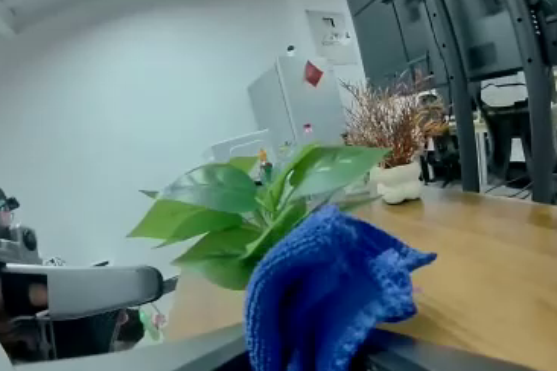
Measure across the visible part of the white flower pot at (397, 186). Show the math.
True span ≈ 9.4 cm
Opposite edges: (377, 186), (419, 180)
Apparent span = √((419 - 377)² + (186 - 180)²) = 42 px
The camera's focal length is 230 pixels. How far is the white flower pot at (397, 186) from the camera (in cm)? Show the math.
Depth = focal length · true span / apparent span = 230 · 9.4 / 42 = 51.5 cm
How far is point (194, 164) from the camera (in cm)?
177.3
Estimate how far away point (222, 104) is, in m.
1.773
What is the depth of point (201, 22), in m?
1.559
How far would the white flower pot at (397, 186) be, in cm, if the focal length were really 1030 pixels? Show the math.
Depth = focal length · true span / apparent span = 1030 · 9.4 / 42 = 230.5 cm
